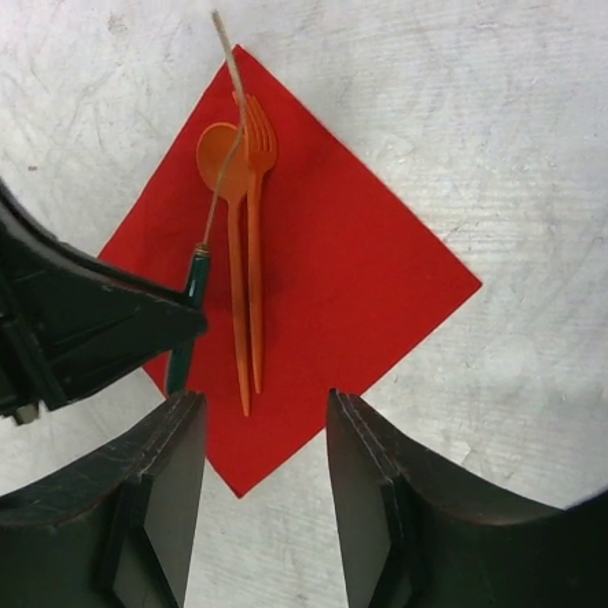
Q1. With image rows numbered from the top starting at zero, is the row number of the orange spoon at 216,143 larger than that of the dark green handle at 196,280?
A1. No

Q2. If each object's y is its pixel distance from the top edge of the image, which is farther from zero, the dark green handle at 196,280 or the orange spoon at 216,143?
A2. The dark green handle

